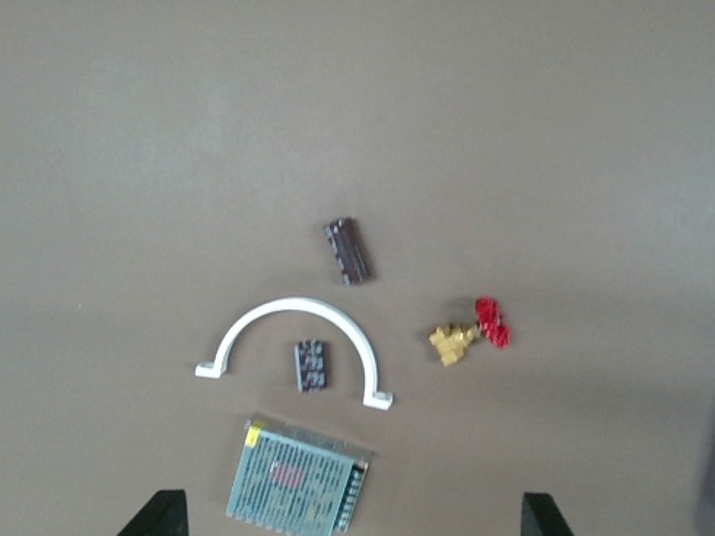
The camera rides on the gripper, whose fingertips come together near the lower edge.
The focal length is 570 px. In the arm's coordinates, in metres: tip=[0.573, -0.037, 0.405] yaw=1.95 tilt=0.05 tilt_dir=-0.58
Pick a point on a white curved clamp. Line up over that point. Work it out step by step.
White curved clamp: pixel (377, 399)
Spot straight below the gripper: (397, 323)
Error right in the image: about -0.020 m
Error up in the image: about -0.072 m
Image right, in the arm's axes = (cos(yaw), sin(yaw)) = (cos(1.95), sin(1.95)) = (-0.370, 0.929)
Image up, in the arm's axes = (-sin(yaw), cos(yaw)) = (-0.929, -0.370)
Move = error right * image right + error up * image up = -0.020 * (-0.370, 0.929) + (-0.072) * (-0.929, -0.370) = (0.074, 0.008) m
Target = tip + move = (0.573, -0.037) + (0.074, 0.008) = (0.647, -0.029) m
Distance to move = sqrt(0.074^2 + 0.008^2) = 0.074 m
Lined up before the move (within 0.02 m)? 0.074 >= 0.02, so no
